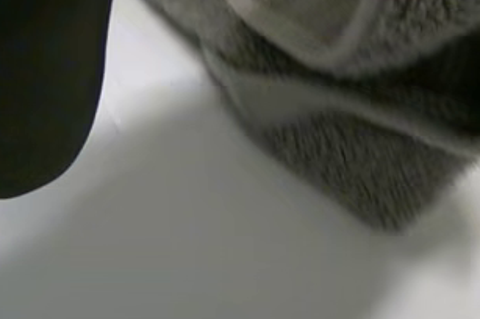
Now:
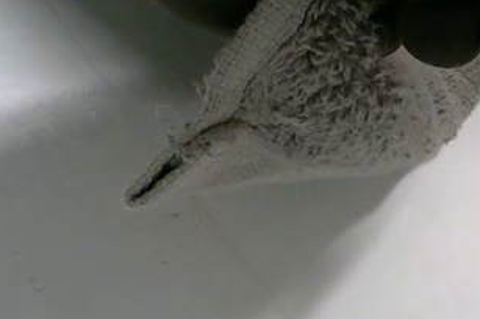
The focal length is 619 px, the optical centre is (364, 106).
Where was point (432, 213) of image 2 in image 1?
out of view
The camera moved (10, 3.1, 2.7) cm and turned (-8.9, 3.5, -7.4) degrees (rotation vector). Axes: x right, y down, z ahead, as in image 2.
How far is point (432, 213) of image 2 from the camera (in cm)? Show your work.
Match in image 1: out of view, so can't triangulate
Depth by eye ~ 26.6 cm
